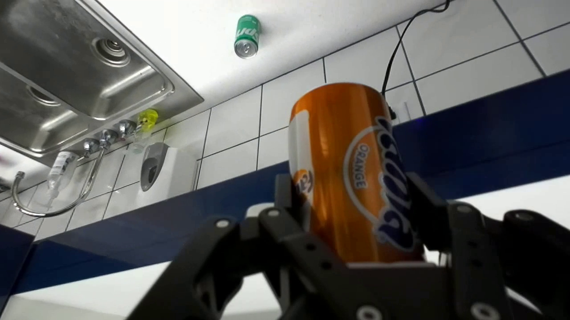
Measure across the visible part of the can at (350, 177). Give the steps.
Actual size: about 4.9 cm
Endpoints: (297, 190), (402, 166)
Apparent size = sqrt((402 - 297)^2 + (190 - 166)^2) = 108 px
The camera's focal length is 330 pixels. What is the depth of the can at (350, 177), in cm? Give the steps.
Distance = focal length * actual size / apparent size = 330 * 4.9 / 108 = 15.0 cm
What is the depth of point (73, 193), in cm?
118.6
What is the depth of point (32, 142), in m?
1.27
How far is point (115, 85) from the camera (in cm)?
107.9
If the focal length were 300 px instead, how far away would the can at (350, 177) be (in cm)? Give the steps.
Distance = focal length * actual size / apparent size = 300 * 4.9 / 108 = 13.6 cm
